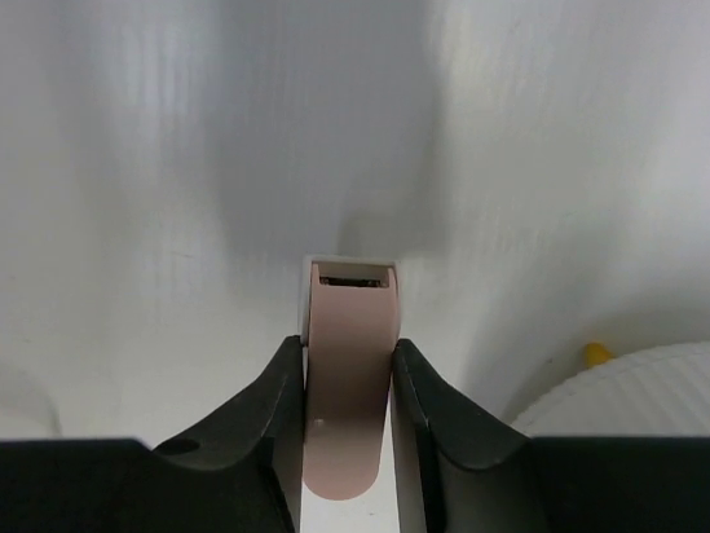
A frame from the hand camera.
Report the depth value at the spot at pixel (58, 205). About 16.1 centimeters from the camera.
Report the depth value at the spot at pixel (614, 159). About 15.3 centimeters from the camera.
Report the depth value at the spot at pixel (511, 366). About 18.8 centimeters from the camera.
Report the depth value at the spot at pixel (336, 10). About 13.6 centimeters from the camera.
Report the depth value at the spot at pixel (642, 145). About 15.1 centimeters from the camera.
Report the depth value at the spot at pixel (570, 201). About 15.9 centimeters from the camera.
